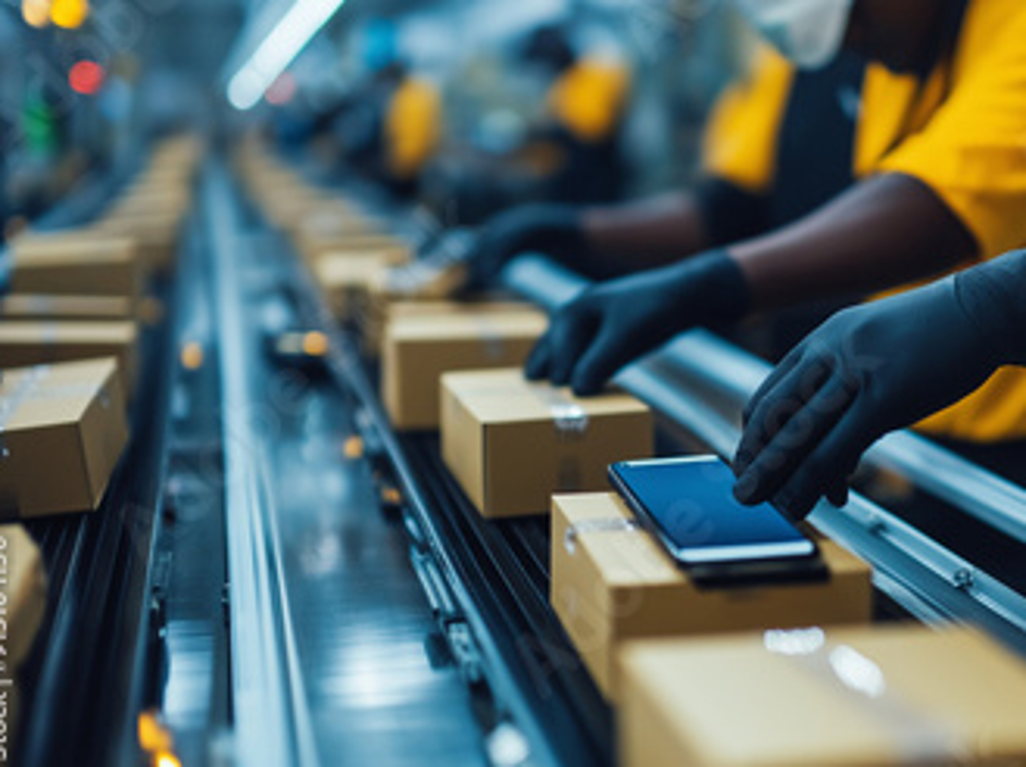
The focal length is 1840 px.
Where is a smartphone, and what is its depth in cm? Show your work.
Position in the image: (712, 522)
Edges: (609, 466), (821, 575)
Apparent size = √((821 − 609)² + (575 − 466)²) = 238 px
True size ≈ 12.2 cm
Distance = focal length × true size / apparent size = 1840 × 12.2 / 238 = 94.3 cm
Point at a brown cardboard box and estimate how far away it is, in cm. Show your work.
Position in the image: (662, 597)
Edges: (550, 575), (871, 609)
Apparent size = √((871 − 550)² + (609 − 575)²) = 323 px
True size ≈ 15.9 cm
Distance = focal length × true size / apparent size = 1840 × 15.9 / 323 = 90.6 cm
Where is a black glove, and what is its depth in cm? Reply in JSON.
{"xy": [905, 369], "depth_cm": 100.5}
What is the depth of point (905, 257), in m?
1.35
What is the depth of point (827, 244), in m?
1.37
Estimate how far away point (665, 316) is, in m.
1.36
